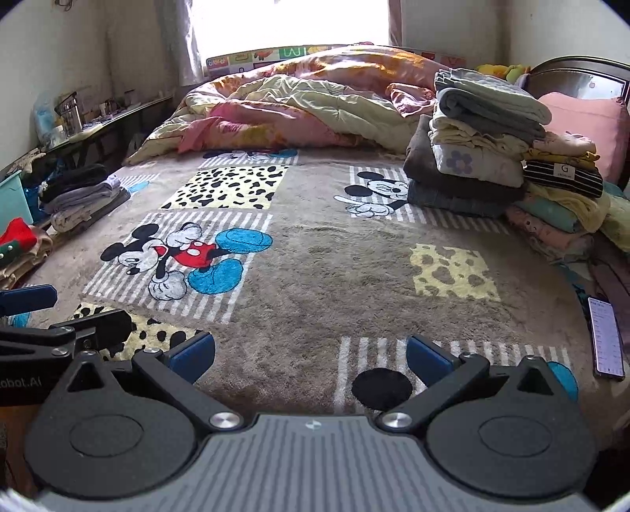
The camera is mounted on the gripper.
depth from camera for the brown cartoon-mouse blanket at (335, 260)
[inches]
18.9
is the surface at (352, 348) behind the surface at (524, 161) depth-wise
No.
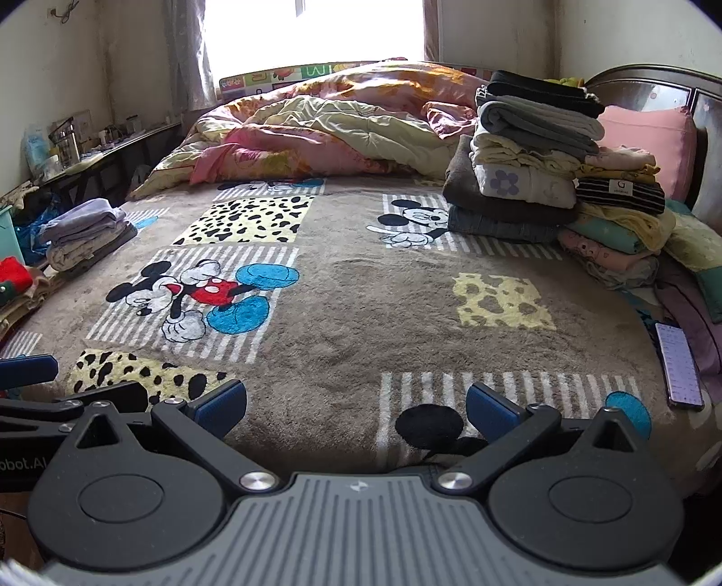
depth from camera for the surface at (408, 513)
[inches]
1.9
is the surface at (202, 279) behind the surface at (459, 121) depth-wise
No.
